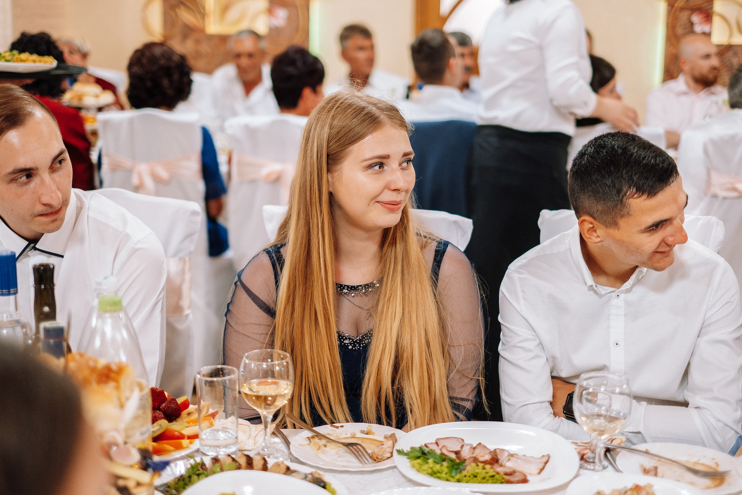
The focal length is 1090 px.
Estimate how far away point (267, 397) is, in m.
1.623
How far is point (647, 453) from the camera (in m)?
1.585
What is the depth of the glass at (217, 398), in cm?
167.9
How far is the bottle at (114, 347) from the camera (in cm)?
141.0
